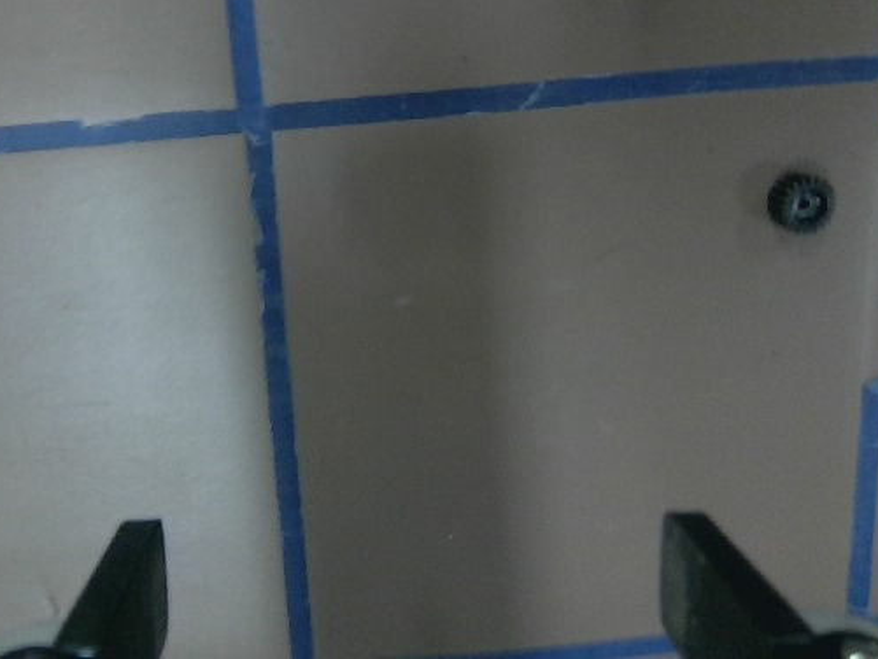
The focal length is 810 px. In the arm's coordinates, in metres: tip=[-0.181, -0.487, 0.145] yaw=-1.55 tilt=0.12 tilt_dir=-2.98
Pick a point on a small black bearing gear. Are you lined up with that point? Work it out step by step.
Small black bearing gear: at (801, 198)
Spot straight below the gripper: (369, 299)
Offset right in the image ≈ 0.164 m
Offset up in the image ≈ 0.039 m
Image right, in the arm's axes = (cos(yaw), sin(yaw)) = (cos(-1.55), sin(-1.55)) = (0.021, -1.000)
Image up, in the arm's axes = (-sin(yaw), cos(yaw)) = (1.000, 0.021)
Move = offset right × image right + offset up × image up = 0.164 × (0.021, -1.000) + 0.039 × (1.000, 0.021) = (0.042, -0.163) m
New position = tip + move = (-0.181, -0.487) + (0.042, -0.163) = (-0.139, -0.650) m
Length of the move = √(0.042² + (-0.163)²) = 0.168 m
Lined up (within 0.02 m)? 0.168 ≥ 0.02, so no
